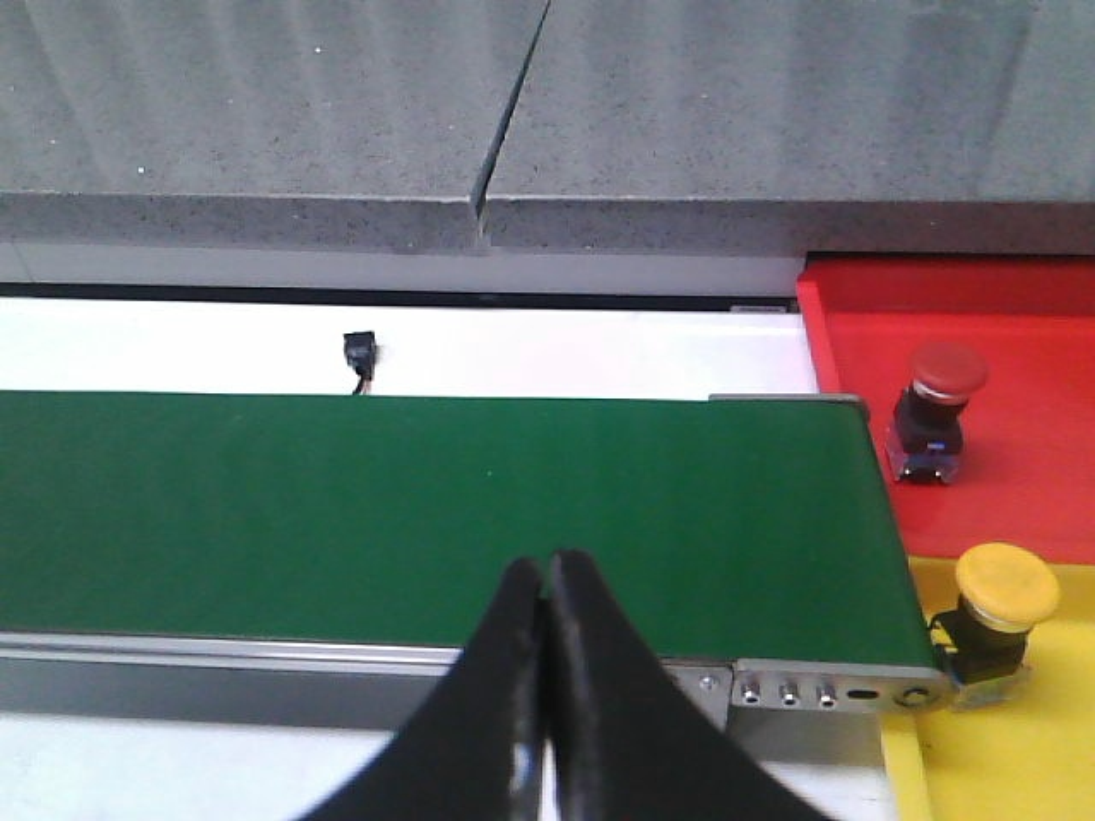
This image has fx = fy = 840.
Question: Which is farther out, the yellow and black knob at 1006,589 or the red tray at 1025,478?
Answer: red tray

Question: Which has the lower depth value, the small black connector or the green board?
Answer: green board

